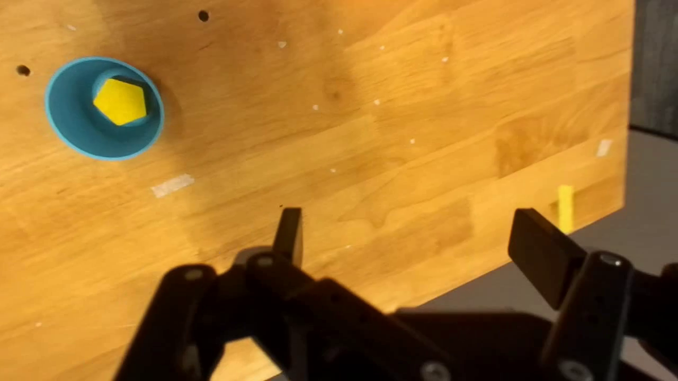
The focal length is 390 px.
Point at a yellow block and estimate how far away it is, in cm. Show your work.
Pixel: (121, 101)
Edges: (114, 124), (128, 82)
Size in the image = √((128 − 114)² + (124 − 82)²) = 44 px
Actual size ≈ 4.1 cm
Distance from the camera = focal length × actual size / size in the image = 390 × 4.1 / 44 = 36.3 cm
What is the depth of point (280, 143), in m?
0.423
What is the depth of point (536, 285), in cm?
14.3
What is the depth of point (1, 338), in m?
0.403
